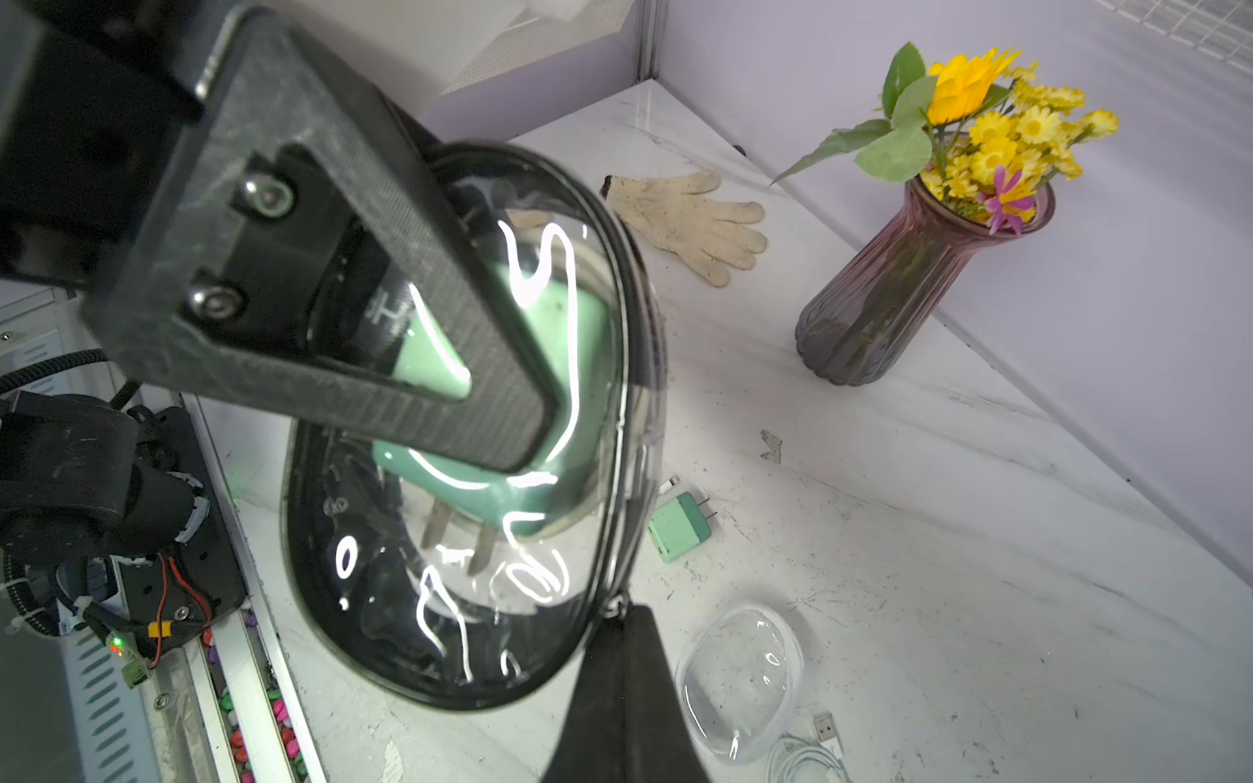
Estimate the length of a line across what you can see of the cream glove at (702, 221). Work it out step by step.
True size ≈ 17.9 cm
Endpoints: (642, 180), (755, 258)
Apparent size = √((755 - 642)² + (258 - 180)²) = 137 px
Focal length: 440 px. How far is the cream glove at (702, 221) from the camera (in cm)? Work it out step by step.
Depth = focal length · true size / apparent size = 440 · 17.9 / 137 = 57.5 cm
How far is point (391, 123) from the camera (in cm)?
8.1
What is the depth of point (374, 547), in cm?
9.6
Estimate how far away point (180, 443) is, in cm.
40.2
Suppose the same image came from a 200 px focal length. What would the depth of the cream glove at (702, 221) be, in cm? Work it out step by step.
Depth = focal length · true size / apparent size = 200 · 17.9 / 137 = 26.1 cm
